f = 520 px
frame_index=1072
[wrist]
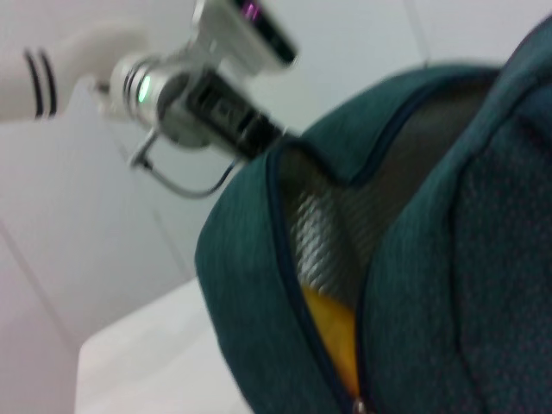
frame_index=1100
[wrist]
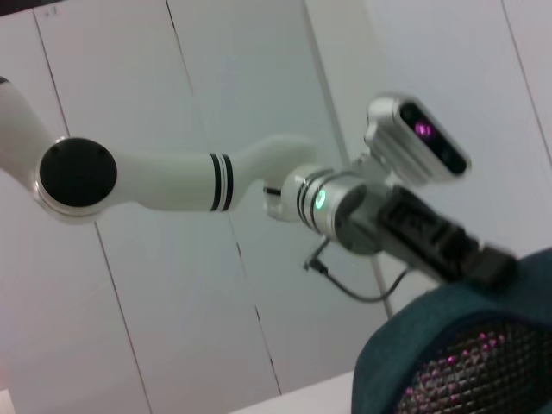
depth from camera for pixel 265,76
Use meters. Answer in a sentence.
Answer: Its depth is about 1.47 m.
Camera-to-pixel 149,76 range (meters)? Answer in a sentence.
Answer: The camera is 1.44 m from pixel 149,76.
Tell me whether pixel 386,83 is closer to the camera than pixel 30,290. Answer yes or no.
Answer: yes
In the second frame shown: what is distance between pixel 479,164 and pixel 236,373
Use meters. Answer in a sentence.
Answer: I get 0.93 m.
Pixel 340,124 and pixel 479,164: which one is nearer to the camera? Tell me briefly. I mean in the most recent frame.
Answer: Pixel 479,164, I think.
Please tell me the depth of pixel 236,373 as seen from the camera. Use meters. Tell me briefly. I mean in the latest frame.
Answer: Close to 1.46 m.
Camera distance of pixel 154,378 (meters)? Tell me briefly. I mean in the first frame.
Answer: Roughly 0.53 m.
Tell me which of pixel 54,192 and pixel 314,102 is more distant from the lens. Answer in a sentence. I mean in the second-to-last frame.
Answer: Pixel 54,192 is more distant.
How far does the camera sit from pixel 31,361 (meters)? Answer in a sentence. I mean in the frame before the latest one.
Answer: I'd say 1.44 m.
